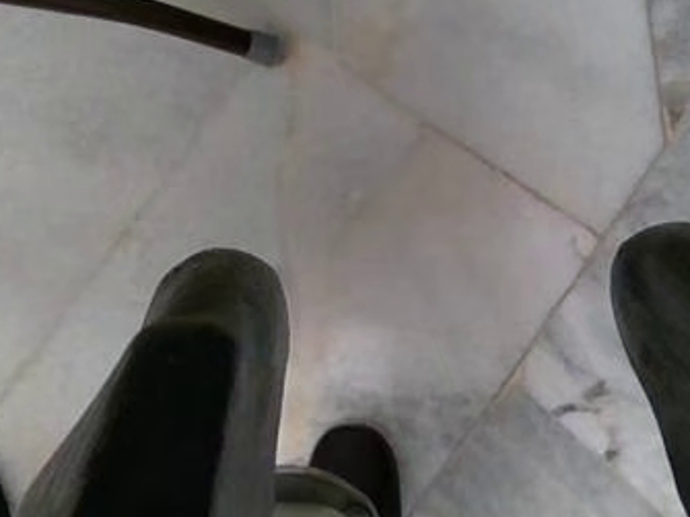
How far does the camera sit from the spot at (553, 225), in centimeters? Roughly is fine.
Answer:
65 centimeters
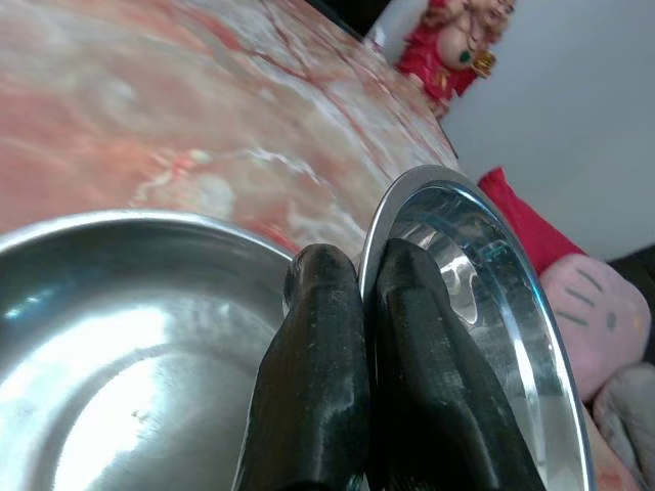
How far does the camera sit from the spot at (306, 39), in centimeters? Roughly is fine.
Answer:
58 centimeters
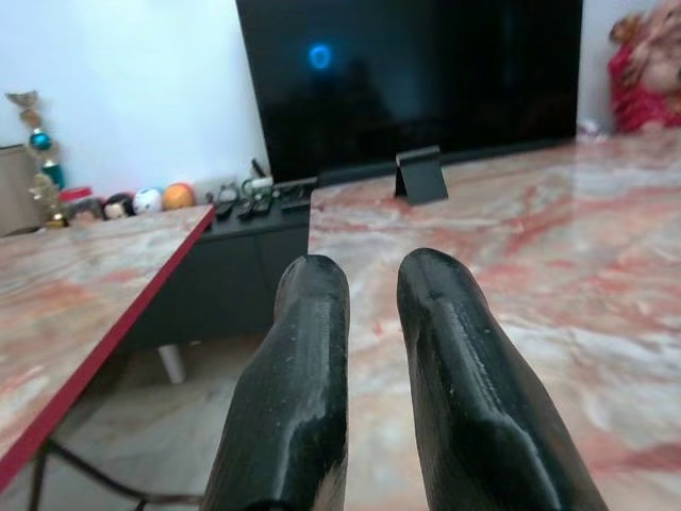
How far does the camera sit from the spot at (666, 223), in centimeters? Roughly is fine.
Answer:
48 centimeters
